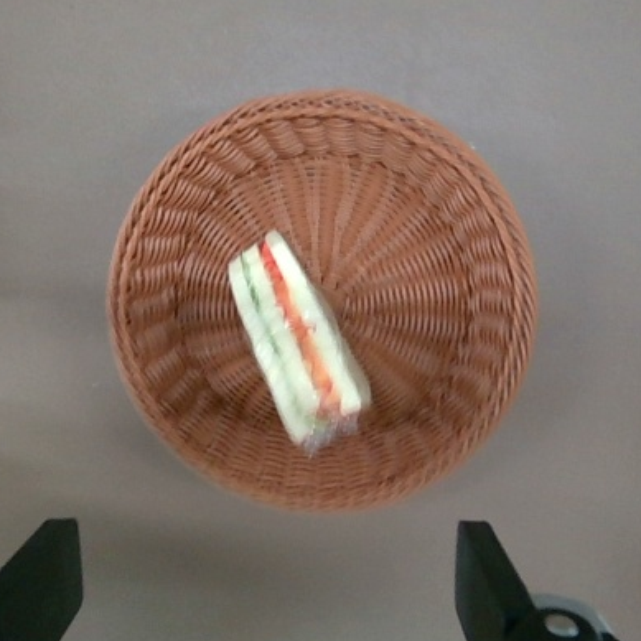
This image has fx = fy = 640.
required lateral move for the basket at (394, 216):
right
the basket at (394, 216) offset from the fingertips along pointing direction (centimeters):
31.7
the basket at (394, 216) above/below tool axis (wrist cam) (centimeters):
up: 8.0
